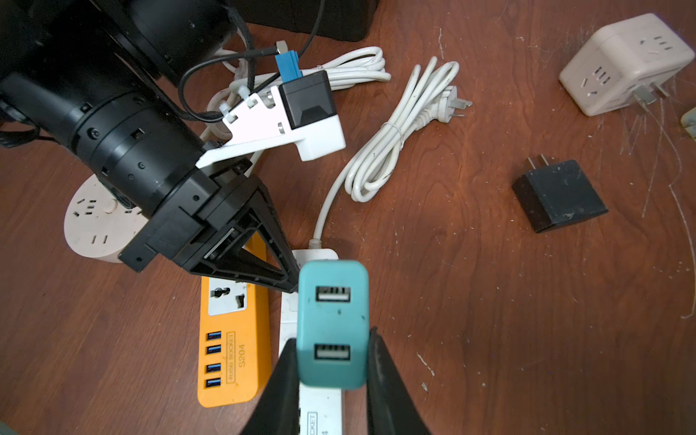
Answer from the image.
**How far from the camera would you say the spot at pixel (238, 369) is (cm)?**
18.8 cm from the camera.

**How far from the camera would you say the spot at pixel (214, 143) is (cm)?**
14.5 cm from the camera.

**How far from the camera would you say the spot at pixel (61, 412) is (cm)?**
21.7 cm from the camera.

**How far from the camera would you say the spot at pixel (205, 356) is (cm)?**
19.3 cm from the camera.

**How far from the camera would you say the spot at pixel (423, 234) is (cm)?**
24.0 cm from the camera.

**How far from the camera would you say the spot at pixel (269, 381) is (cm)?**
6.9 cm from the camera.

